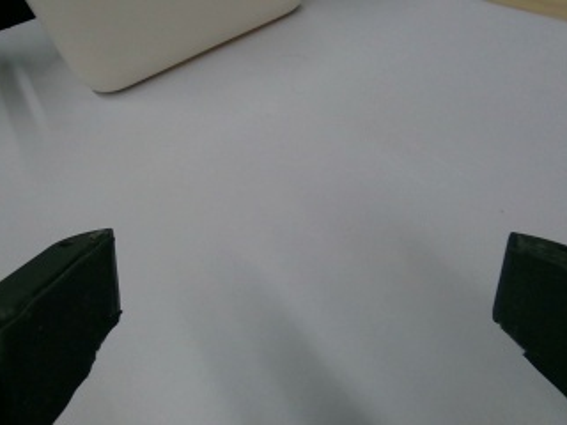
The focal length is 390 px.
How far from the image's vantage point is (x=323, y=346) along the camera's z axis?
171 millimetres

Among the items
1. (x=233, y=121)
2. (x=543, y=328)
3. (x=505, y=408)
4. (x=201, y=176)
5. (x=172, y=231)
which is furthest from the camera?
(x=233, y=121)

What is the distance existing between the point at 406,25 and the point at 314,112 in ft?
0.491

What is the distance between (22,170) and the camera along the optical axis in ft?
0.947

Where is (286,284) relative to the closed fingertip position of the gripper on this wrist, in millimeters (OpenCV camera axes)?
(-3, 29, 81)

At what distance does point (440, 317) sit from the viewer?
0.563 feet

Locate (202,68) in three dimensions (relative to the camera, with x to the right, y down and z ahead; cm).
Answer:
(-7.5, -13.3, 35.2)

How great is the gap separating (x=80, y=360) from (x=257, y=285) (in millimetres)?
128

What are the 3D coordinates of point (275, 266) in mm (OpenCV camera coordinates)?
(-4, 28, 201)

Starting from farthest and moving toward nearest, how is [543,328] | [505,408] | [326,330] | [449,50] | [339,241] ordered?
[449,50], [339,241], [326,330], [505,408], [543,328]

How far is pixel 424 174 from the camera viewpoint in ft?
0.749

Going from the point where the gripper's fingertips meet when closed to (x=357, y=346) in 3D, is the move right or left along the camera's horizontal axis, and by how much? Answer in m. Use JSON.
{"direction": "right", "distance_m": 0.028}

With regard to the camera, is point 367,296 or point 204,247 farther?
point 204,247

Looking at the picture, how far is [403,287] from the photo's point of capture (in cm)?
18.3

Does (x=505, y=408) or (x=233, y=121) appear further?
(x=233, y=121)

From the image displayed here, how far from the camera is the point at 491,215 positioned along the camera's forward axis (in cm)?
20.2

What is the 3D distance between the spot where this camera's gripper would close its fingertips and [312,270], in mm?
88

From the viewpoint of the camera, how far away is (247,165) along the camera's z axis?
0.837 ft

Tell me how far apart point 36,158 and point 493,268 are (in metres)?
0.324

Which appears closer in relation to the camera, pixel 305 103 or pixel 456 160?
pixel 456 160

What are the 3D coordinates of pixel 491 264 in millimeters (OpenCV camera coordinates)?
(97, 25, 184)

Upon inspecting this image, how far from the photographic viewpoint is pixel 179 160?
26.9cm

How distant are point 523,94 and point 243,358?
25.0 centimetres

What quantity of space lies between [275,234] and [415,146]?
10.7cm

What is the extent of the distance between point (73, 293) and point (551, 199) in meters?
0.224

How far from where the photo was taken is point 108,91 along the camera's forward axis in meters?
0.334

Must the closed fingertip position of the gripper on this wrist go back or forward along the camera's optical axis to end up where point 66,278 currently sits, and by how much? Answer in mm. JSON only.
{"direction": "back", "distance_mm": 46}
